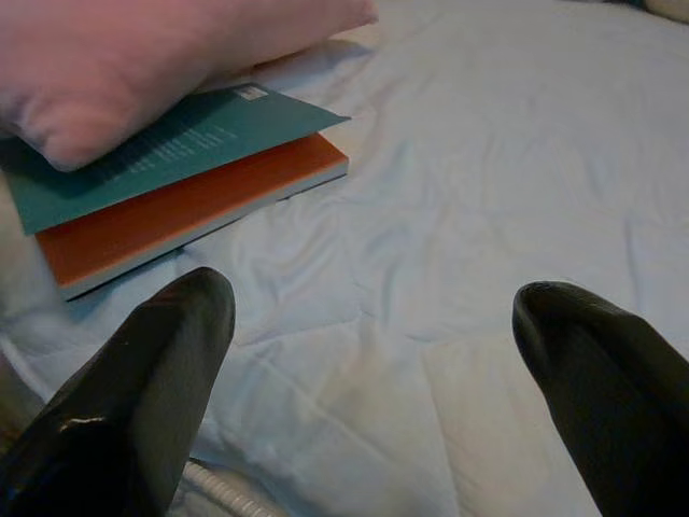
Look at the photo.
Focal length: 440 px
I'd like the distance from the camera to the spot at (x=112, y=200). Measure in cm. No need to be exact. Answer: Depth: 24 cm.
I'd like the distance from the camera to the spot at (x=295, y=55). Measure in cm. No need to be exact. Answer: Depth: 46 cm.
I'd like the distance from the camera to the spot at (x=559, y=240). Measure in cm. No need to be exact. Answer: Depth: 31 cm.
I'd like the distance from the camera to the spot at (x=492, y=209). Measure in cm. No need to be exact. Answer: Depth: 32 cm.
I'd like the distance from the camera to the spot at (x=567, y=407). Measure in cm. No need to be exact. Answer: Depth: 8 cm.
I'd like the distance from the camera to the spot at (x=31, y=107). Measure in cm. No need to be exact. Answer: Depth: 22 cm.
